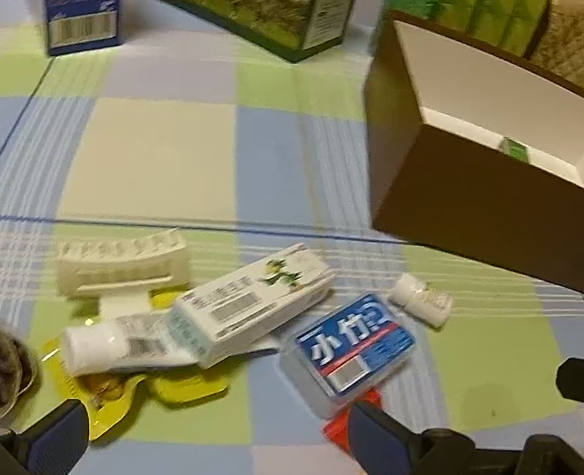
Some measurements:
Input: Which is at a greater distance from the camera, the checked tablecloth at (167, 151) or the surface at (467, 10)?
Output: The surface at (467, 10)
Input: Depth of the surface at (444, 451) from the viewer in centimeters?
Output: About 8.9 cm
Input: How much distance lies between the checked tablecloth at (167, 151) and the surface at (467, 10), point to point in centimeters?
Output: About 43.8 cm
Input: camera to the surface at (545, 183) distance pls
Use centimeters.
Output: About 36.2 cm
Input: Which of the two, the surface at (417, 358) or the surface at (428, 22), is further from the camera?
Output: The surface at (428, 22)
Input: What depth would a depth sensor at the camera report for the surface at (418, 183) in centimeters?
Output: About 38.5 cm
